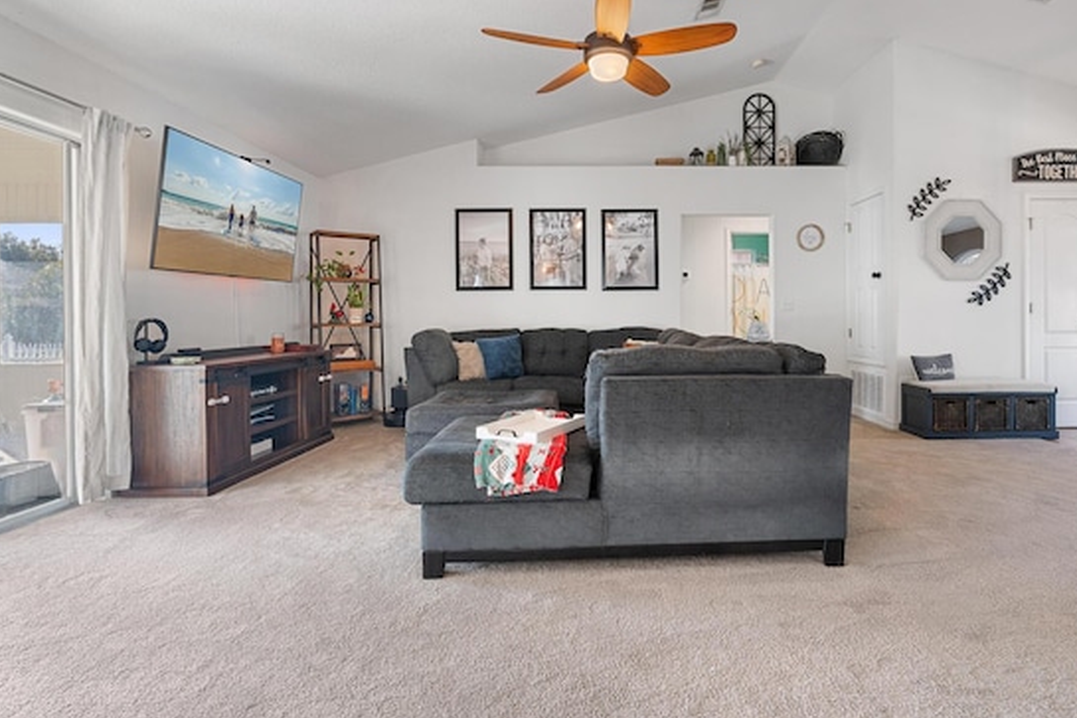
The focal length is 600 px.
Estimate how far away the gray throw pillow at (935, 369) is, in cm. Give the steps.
Edges: (913, 369), (954, 366)
Physical size ~ 35.6 cm
Size in the image = sqrt((954 - 913)**2 + (369 - 366)**2) = 41 px
Depth = focal length * physical size / size in the image = 600 * 35.6 / 41 = 521.0 cm
